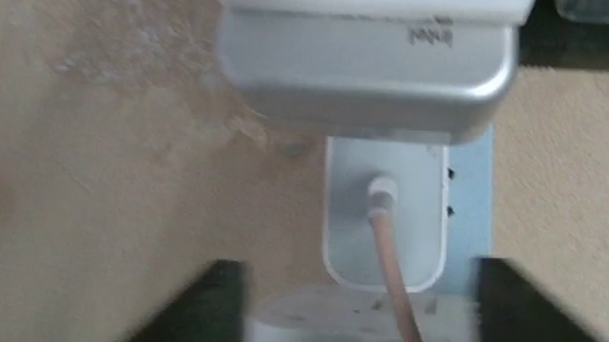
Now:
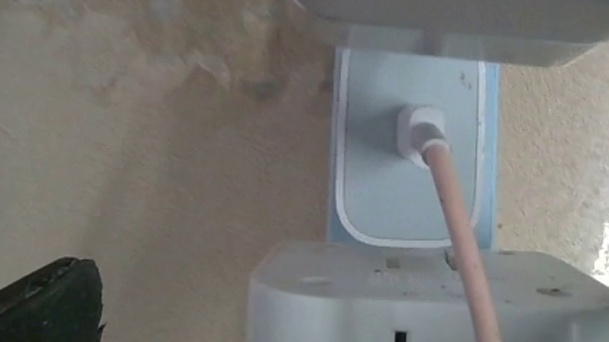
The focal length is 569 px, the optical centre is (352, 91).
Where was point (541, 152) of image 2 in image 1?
[546, 206]
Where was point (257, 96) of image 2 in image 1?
[289, 156]
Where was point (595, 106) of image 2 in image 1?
[598, 162]
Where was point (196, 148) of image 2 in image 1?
[237, 201]
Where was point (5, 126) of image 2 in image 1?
[84, 183]
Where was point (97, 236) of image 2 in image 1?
[156, 277]
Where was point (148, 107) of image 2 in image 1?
[198, 166]
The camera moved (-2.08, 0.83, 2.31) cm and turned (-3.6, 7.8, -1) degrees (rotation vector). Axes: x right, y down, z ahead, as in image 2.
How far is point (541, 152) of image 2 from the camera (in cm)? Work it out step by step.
Same point in image 1: (546, 206)
Lens distortion: small
With the camera's turn undone = (546, 206) rotated by (3.6, -7.8, 1) degrees = (460, 168)
Parallax in x = 460 - 541 = -81 px
Pixels from centre = 460 - 352 = 108 px
Depth = (focal length * move right - pixels from centre * move ahead) / parallax = (569 * (-2.08) - 108 * 2.31) / (-81) = (-1183.52 - 249.48) / (-81) = -1433 / (-81) = 17.7 cm
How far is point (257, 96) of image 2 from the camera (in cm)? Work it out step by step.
Same point in image 1: (289, 156)
Lens distortion: small
With the camera's turn undone = (289, 156) rotated by (3.6, -7.8, 1) degrees = (209, 119)
Parallax in x = 209 - 257 = -48 px
Pixels from centre = 209 - 352 = -143 px
Depth = (focal length * move right - pixels from centre * move ahead) / parallax = (569 * (-2.08) - (-143) * 2.31) / (-48) = (-1183.52 - (-330.33)) / (-48) = -853.19 / (-48) = 17.8 cm
